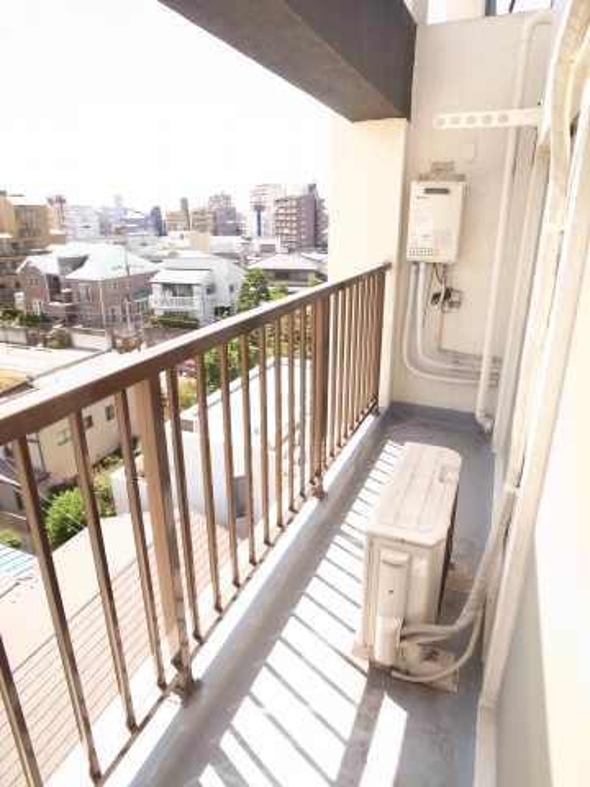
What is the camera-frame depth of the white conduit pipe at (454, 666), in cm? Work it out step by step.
Opposite edges: (391, 675), (483, 609)
True size across the line of sight ≈ 33.6 cm
Size in the image = √((483 - 391)² + (675 - 609)²) = 113 px
Focal length ≈ 450 px
Depth = focal length × true size / size in the image = 450 × 33.6 / 113 = 133.8 cm
